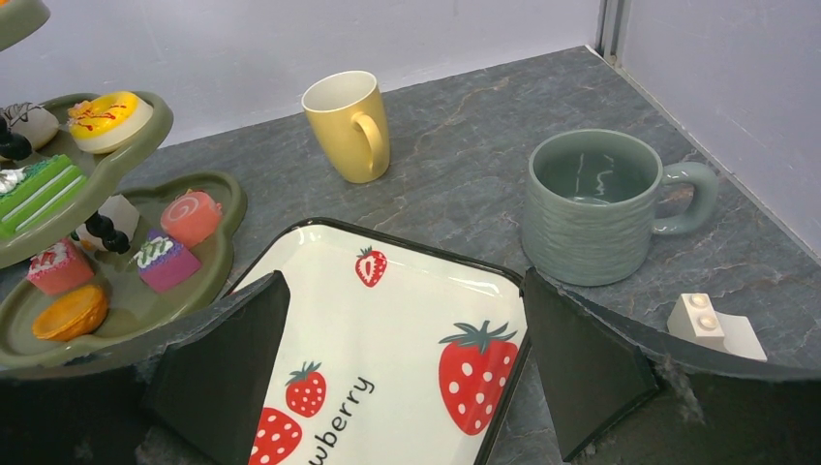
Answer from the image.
Input: As a diptych made by cutting this image in two, which panel omits the orange cookie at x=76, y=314, right or left?
Output: Right
Input: If a box is put right beside the orange cookie on its right-hand side in the picture, is it horizontally closer to the yellow mug than the orange cookie is?
Output: Yes
Input: To measure how far the yellow mug is from the gripper, holding the tape's zero end at the gripper, which way would the tape run as seen from the camera, right or left?
Output: Left
Input: Scanning upward from the bottom edge of the image, which of the orange cookie or the yellow mug do you hit last?
Output: The yellow mug
